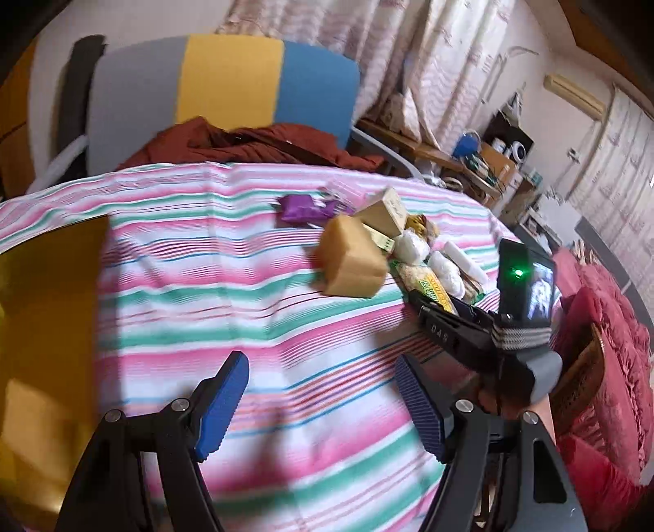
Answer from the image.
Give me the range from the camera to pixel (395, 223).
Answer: 29.5 cm
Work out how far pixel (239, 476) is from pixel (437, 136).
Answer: 188.3 cm
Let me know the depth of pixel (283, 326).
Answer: 21.3 cm
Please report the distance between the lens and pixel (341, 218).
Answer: 25.0 cm
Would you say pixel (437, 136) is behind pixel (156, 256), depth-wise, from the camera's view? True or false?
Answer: true
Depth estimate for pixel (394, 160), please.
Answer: 82.0 cm
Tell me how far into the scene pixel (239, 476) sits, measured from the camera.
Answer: 12.0 cm
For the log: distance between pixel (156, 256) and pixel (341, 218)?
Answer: 19.5 cm
